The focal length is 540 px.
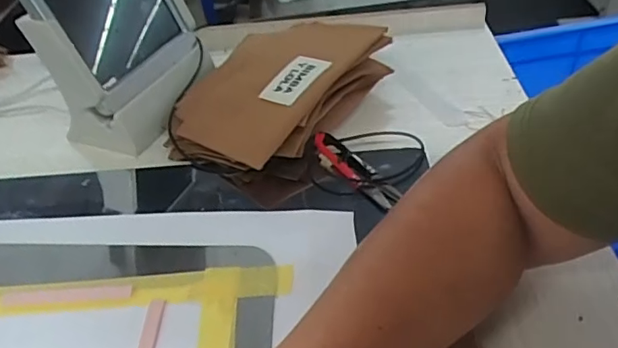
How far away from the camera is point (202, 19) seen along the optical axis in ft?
7.16

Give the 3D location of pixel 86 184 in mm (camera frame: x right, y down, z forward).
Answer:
(-193, 9, 470)

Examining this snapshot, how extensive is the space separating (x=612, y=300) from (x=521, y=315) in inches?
2.35

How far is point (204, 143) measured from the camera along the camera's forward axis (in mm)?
461

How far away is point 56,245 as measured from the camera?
1.332ft

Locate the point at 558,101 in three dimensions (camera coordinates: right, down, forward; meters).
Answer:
(0.132, -0.038, 0.286)

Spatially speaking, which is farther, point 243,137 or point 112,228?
point 243,137

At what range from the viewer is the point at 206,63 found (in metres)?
0.58

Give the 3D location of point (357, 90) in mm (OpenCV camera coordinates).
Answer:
(47, -81, 525)

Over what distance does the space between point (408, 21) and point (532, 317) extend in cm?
42.4

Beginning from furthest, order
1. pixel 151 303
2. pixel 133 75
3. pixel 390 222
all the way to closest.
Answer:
1. pixel 133 75
2. pixel 151 303
3. pixel 390 222

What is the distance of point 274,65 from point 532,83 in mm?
417

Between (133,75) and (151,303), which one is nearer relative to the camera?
(151,303)

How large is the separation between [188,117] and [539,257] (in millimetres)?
314

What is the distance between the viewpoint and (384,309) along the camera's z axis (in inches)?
10.48

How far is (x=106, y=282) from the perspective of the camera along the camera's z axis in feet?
1.23

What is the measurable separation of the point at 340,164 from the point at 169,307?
17.1cm

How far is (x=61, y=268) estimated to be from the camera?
0.40 m

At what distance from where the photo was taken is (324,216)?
1.313 ft

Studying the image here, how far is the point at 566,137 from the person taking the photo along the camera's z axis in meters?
0.27

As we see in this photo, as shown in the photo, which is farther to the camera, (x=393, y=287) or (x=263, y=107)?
(x=263, y=107)

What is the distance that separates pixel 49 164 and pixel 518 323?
0.45 meters

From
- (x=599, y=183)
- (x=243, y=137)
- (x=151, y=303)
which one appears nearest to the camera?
(x=599, y=183)
